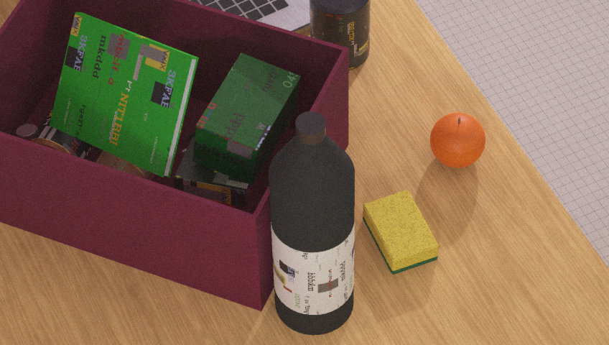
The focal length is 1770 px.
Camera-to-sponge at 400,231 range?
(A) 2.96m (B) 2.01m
(B)

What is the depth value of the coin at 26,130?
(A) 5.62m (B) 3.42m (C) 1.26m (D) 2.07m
(D)

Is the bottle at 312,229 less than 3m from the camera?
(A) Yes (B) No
(A)

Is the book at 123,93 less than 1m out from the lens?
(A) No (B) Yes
(A)

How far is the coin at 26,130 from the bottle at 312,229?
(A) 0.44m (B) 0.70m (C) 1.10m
(A)

